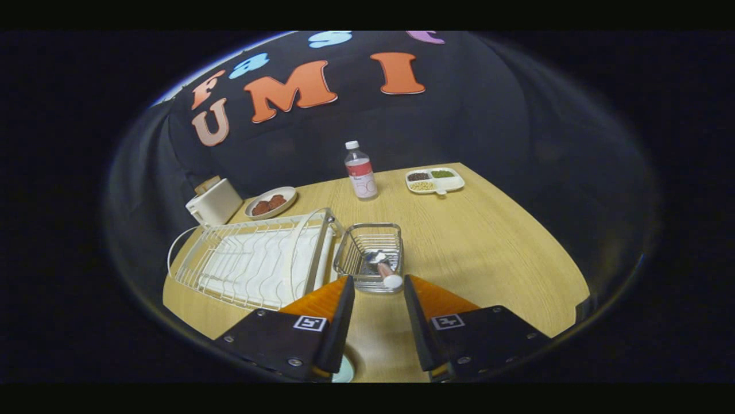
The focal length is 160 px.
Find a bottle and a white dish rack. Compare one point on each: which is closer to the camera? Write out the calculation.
Bottle: at (360, 171), depth ≈ 39.5 cm
White dish rack: at (258, 259), depth ≈ 28.8 cm
Compare the depths: 28.8 < 39.5
Answer: white dish rack
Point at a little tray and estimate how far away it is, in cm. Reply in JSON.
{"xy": [435, 180], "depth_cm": 45.4}
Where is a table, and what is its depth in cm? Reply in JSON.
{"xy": [488, 253], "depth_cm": 22.3}
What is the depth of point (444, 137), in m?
0.537
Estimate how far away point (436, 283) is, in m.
0.210
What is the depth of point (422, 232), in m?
0.309
